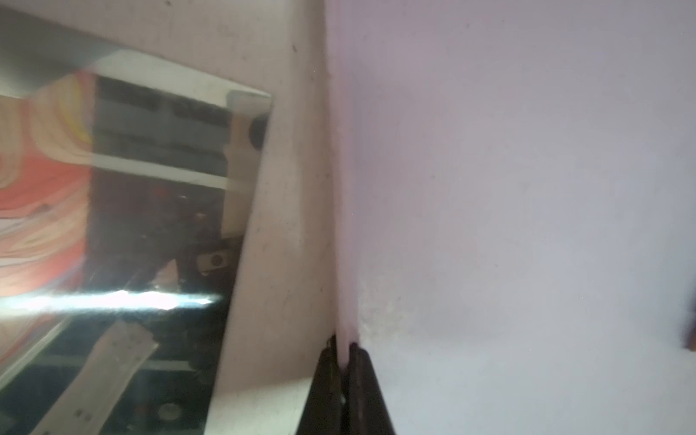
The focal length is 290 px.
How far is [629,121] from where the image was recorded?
0.339 feet

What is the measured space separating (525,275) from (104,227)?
133 mm

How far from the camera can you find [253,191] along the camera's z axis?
0.263ft

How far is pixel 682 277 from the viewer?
0.125m

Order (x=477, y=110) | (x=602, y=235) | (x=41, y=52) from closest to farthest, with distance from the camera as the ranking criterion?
1. (x=41, y=52)
2. (x=477, y=110)
3. (x=602, y=235)

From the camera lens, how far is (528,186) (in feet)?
0.326

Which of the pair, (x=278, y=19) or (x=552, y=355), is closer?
(x=278, y=19)

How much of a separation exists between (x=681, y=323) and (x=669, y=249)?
0.129 feet

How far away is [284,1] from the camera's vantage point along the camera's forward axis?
7.0 centimetres

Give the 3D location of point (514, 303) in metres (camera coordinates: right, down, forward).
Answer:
(0.061, 0.029, 0.111)

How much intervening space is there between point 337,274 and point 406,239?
2.4 centimetres

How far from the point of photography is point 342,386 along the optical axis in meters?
0.089

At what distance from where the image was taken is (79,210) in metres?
0.069

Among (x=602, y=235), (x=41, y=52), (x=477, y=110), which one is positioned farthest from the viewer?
(x=602, y=235)

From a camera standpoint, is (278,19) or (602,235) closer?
(278,19)

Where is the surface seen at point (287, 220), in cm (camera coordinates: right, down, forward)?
(-1.8, 0.1, 8.5)

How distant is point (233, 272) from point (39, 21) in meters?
0.069

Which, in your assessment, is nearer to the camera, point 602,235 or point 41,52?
point 41,52

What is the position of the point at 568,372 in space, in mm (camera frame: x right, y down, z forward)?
(93, 61, 128)

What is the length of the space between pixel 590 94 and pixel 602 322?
0.280ft

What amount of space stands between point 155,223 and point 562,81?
0.129m

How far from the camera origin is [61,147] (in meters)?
0.065

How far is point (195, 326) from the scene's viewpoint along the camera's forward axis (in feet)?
0.279
